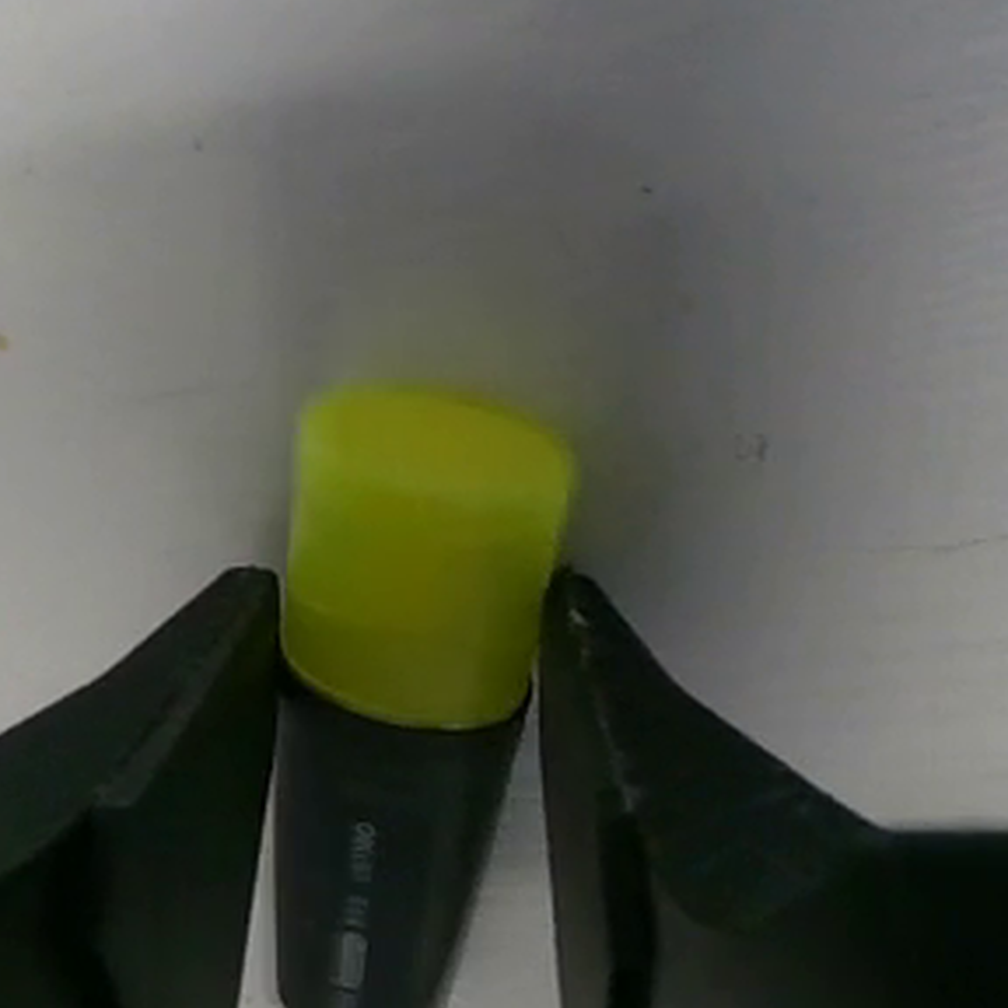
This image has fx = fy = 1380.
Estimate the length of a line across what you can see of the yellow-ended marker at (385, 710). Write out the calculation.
Real size ~ 2.4 cm
Endpoints: (291, 690), (517, 739)
Apparent size = sqrt((517 - 291)**2 + (739 - 690)**2) = 231 px
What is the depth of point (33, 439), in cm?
14.8
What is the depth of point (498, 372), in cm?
13.2
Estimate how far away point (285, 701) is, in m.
0.143
